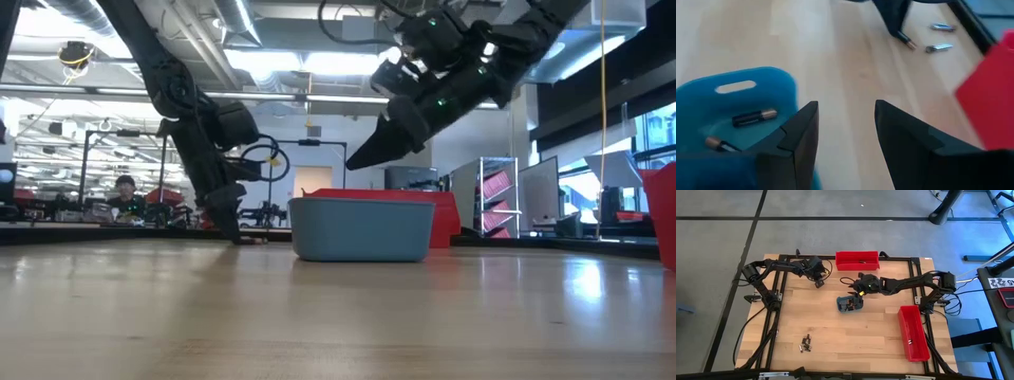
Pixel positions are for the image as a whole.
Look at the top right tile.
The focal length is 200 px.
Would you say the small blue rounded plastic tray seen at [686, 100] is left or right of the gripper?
Measured against the claw, the small blue rounded plastic tray seen at [686, 100] lies left.
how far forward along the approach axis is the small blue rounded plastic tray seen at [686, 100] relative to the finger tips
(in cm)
The fingertips would draw level with the small blue rounded plastic tray seen at [686, 100] after a forward move of 5.5 centimetres.
